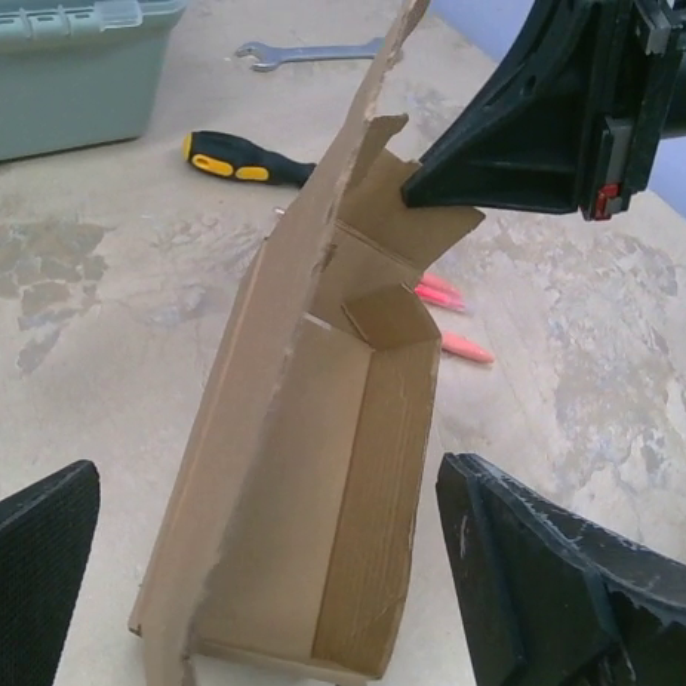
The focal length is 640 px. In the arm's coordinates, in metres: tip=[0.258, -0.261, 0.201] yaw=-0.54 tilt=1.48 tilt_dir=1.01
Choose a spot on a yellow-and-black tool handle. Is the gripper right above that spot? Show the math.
Yellow-and-black tool handle: at (221, 154)
Where the gripper would land: (198, 635)
Error right in the picture ≈ -0.017 m (measured in the arm's xy plane; from this camera angle, the point appears right of the landing spot)
Error up in the picture ≈ 0.309 m
Picture right, in the arm's axes = (cos(yaw), sin(yaw)) = (cos(-0.54), sin(-0.54)) = (0.858, -0.514)
Picture up, in the arm's axes = (-sin(yaw), cos(yaw)) = (0.514, 0.858)
Move = error right * picture right + error up * picture up = -0.017 * (0.858, -0.514) + 0.309 * (0.514, 0.858) = (0.144, 0.274) m
Target = tip + move = (0.258, -0.261) + (0.144, 0.274) = (0.402, 0.013) m
Distance to move = sqrt(0.144^2 + 0.274^2) = 0.310 m
Lined up (within 0.02 m)? 0.310 >= 0.02, so no
